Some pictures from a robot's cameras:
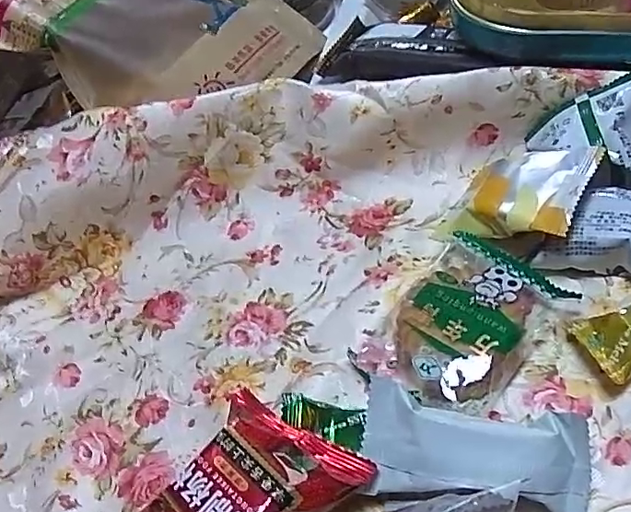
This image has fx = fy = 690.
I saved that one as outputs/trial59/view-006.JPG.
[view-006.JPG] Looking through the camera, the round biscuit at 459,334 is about 24.9 centimeters away.
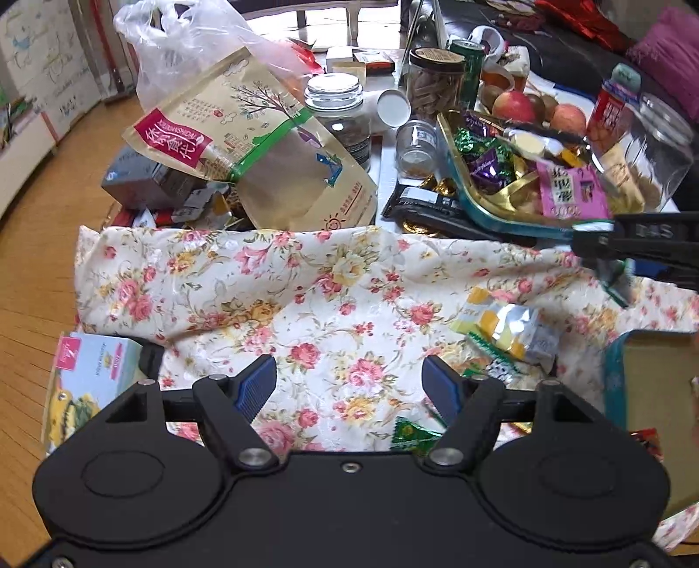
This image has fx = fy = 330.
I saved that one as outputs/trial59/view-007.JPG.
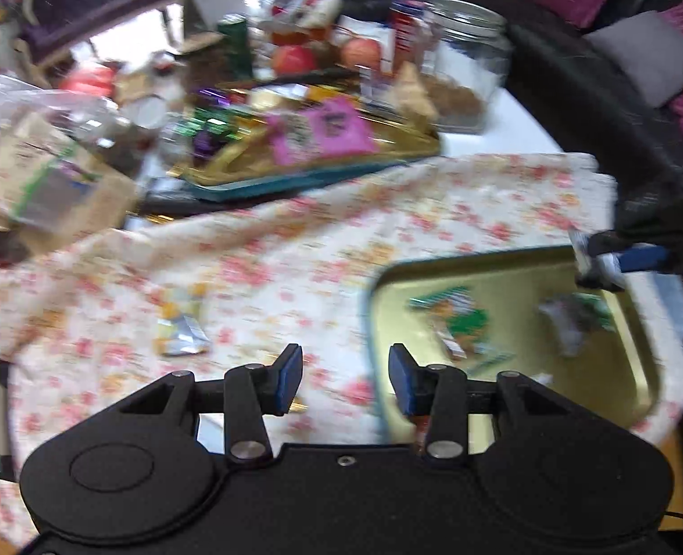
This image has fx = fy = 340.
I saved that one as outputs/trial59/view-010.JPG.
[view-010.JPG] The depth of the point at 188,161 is 30.4 centimeters.
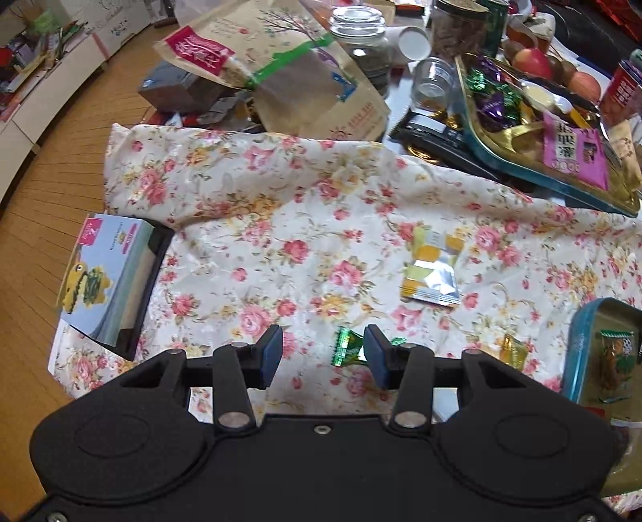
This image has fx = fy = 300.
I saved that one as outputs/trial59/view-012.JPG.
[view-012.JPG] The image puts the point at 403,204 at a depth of 27.7 centimeters.
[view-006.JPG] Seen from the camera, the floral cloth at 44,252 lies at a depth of 34.5 centimeters.
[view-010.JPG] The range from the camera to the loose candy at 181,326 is 27.0 centimeters.
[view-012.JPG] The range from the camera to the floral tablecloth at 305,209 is 28.9 centimeters.
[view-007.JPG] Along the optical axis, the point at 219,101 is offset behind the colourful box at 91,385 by 4.1 centimeters.
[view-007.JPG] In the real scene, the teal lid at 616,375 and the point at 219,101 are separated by 45.0 centimeters, point to point.
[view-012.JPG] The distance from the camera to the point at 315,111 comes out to 25.5 centimeters.
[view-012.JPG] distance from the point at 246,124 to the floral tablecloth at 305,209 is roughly 12.2 centimeters
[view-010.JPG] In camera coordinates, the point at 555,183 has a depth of 37.5 centimeters.
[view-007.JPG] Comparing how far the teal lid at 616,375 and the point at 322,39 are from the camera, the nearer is the teal lid at 616,375.
